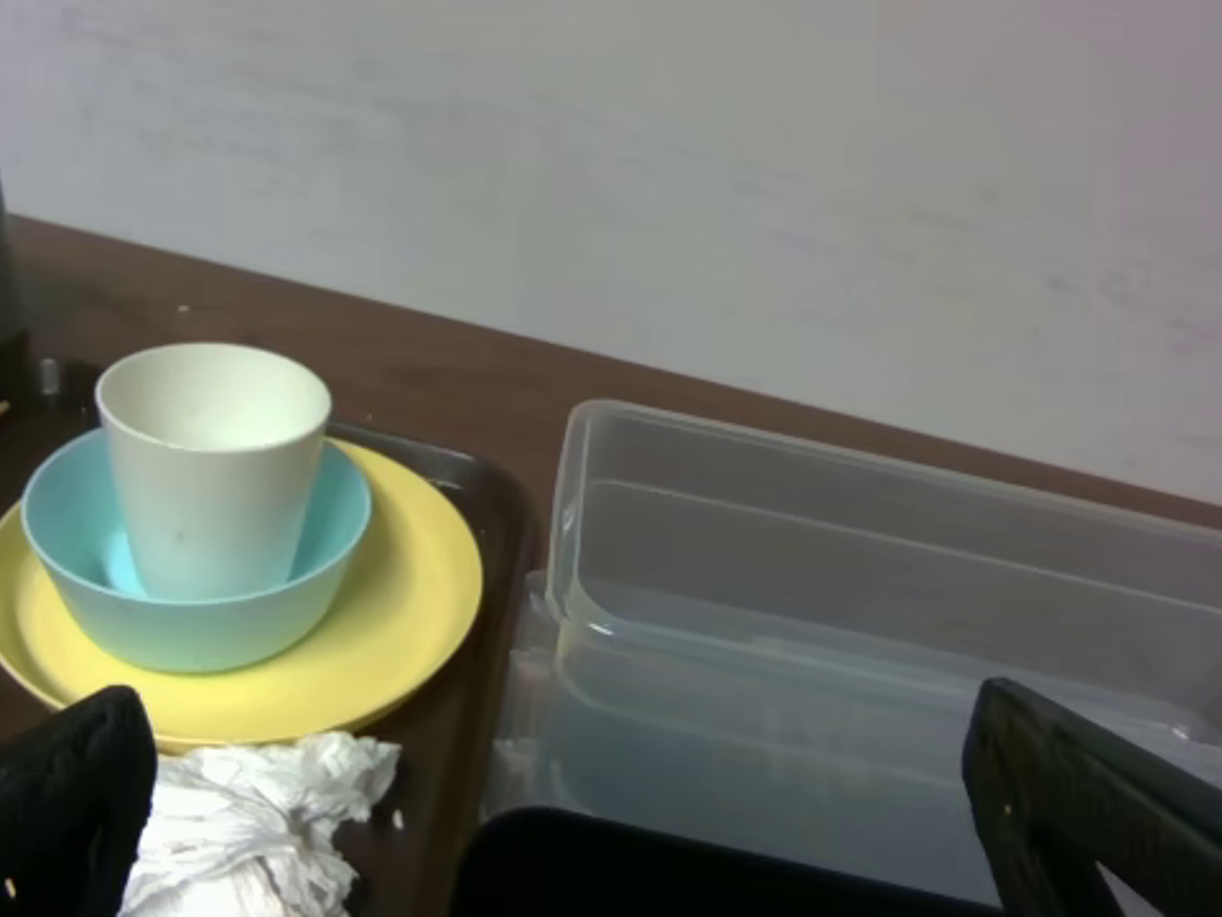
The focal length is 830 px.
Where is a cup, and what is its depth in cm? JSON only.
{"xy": [212, 408], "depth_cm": 30.5}
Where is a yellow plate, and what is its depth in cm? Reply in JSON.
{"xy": [342, 676], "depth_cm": 29.4}
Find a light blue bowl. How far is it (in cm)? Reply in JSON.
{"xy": [212, 635], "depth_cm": 27.6}
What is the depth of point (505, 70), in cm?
52.8
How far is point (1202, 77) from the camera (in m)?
0.481
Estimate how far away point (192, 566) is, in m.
0.291
